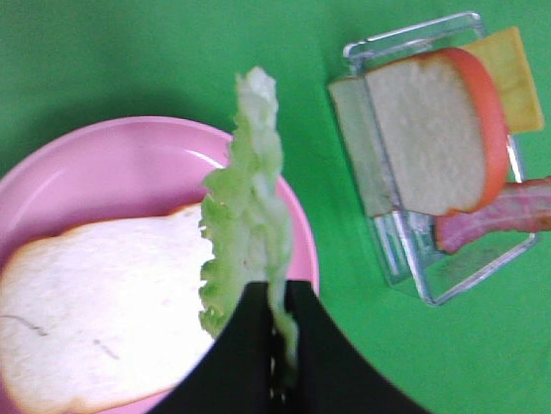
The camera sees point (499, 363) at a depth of 449 mm.
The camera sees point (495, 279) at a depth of 450 mm.
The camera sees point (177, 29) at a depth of 319 mm.
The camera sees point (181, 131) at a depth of 293 mm.
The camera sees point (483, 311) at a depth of 441 mm.
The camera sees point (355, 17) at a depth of 385 mm.
